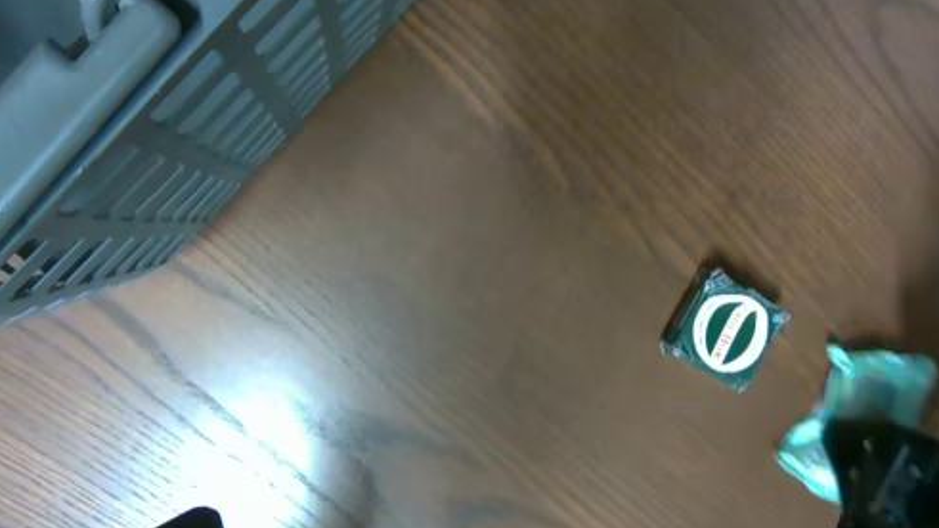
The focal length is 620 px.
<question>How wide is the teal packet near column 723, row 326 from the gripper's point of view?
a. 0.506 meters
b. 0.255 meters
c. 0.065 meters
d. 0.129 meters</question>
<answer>c</answer>
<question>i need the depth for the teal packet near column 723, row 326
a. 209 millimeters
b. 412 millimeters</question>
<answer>b</answer>
